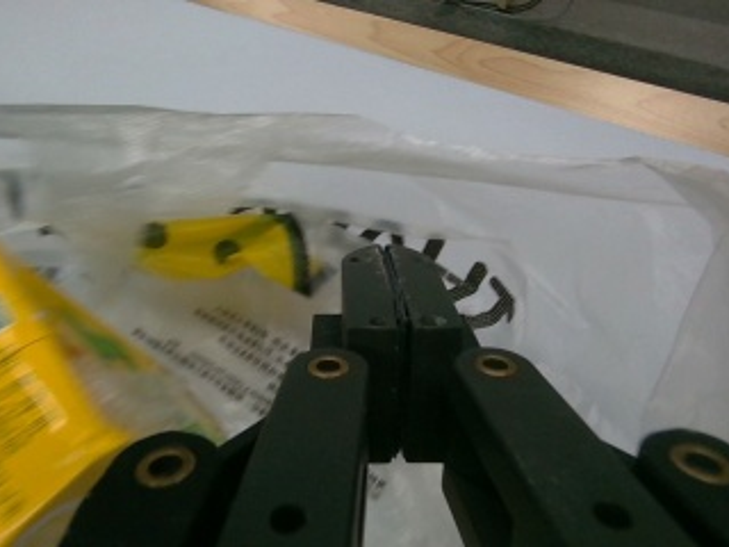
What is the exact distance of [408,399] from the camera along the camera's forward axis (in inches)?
3.15

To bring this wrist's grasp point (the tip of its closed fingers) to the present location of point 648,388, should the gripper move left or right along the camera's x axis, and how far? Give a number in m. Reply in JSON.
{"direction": "right", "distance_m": 0.095}

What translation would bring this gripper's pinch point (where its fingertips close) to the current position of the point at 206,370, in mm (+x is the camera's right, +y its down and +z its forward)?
(-69, 32, 81)

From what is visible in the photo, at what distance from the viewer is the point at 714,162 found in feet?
0.763

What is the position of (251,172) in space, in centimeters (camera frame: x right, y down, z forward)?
(-5.7, -5.1, 24.7)

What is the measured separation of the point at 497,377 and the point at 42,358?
77 millimetres

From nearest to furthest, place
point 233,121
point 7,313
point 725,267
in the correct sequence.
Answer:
point 7,313, point 725,267, point 233,121

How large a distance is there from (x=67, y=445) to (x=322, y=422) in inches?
1.82

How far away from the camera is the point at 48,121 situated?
0.273 metres

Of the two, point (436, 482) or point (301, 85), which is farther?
point (301, 85)

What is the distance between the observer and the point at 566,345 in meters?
0.190

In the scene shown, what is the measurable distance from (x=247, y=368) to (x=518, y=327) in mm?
107

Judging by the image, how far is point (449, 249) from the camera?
0.710ft

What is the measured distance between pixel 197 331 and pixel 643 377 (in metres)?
0.173

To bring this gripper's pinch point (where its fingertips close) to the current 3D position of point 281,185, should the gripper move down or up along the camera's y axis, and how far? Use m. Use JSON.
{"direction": "up", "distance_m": 0.049}

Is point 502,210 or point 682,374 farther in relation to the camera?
point 502,210

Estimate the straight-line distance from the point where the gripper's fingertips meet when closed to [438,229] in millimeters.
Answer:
116

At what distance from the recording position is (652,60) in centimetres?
123.4

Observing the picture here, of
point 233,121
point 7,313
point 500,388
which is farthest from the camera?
point 233,121

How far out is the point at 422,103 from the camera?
264mm

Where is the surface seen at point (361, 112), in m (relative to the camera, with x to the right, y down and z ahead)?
(-0.002, -0.086, 0.264)

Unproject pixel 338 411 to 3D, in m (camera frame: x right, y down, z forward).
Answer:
(-0.003, 0.018, 0.063)

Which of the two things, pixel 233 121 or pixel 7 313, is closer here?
pixel 7 313

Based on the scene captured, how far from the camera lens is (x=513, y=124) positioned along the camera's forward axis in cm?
25.2

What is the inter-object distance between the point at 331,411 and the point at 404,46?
30.4 cm

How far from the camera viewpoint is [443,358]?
7.9cm

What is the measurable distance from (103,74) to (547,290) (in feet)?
0.930
